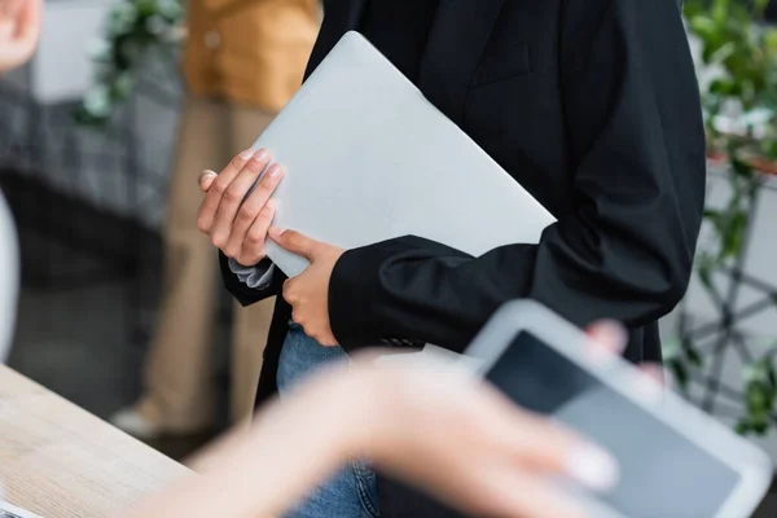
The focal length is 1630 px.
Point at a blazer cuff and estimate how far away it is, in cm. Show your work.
Position in the image: (363, 298)
Edge pixels: (359, 349), (365, 246)
Size in the image = sqrt((365 - 359)^2 + (349 - 246)^2) = 103 px
True size: about 10.3 cm
Depth = focal length * true size / size in the image = 1630 * 10.3 / 103 = 163.0 cm
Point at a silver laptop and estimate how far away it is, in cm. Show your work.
Position in the image: (386, 165)
Edge pixels: (277, 118), (539, 232)
Size in the image = sqrt((539 - 277)^2 + (232 - 118)^2) = 286 px
True size: about 29.4 cm
Depth = focal length * true size / size in the image = 1630 * 29.4 / 286 = 167.6 cm
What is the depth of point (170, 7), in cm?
460.0
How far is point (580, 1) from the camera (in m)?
1.586
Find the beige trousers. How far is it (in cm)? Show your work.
Position in the image: (200, 282)
Edge pixels: (192, 430), (213, 101)
Size in the image = sqrt((213 - 192)^2 + (430 - 101)^2) = 330 px
True size: about 76.3 cm
Depth = focal length * true size / size in the image = 1630 * 76.3 / 330 = 376.9 cm
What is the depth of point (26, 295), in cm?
474.5
